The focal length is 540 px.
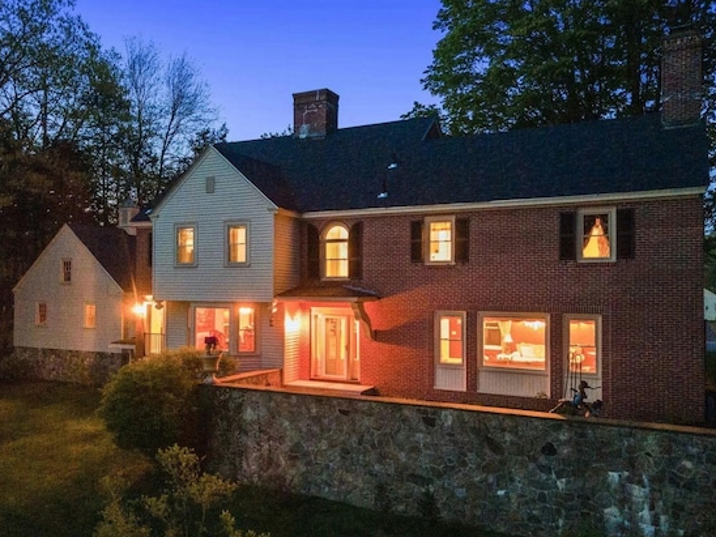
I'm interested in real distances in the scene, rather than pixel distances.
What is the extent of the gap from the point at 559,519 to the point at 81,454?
10.8 m

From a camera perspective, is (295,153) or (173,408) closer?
(173,408)

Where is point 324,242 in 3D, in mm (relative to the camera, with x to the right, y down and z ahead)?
(-1034, -812, 16773)

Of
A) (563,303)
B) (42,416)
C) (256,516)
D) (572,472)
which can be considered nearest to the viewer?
(572,472)

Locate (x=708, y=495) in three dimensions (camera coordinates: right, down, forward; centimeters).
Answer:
(523, 339, 792)

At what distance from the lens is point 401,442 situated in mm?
10177

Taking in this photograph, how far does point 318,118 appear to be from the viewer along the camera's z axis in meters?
20.7

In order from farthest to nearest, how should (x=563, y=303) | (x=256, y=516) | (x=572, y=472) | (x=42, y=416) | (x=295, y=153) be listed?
(x=295, y=153), (x=42, y=416), (x=563, y=303), (x=256, y=516), (x=572, y=472)

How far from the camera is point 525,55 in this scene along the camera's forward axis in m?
21.5

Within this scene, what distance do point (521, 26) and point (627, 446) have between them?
1679cm

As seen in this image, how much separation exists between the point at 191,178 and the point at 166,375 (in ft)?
24.9

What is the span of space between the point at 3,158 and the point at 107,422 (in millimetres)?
17233

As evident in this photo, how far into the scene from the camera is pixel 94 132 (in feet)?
102

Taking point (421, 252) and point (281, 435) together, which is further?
point (421, 252)

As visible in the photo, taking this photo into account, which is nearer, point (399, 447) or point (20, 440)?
point (399, 447)

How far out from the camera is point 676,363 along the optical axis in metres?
12.3

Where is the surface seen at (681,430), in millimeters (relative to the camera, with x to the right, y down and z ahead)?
(4927, 2468, 8112)

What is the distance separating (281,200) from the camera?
16.5 metres

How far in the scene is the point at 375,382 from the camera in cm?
1560

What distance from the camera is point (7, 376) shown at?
21.7m

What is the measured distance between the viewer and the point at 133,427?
1114 cm

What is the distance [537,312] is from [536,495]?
567cm

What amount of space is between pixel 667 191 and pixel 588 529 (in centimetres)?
789
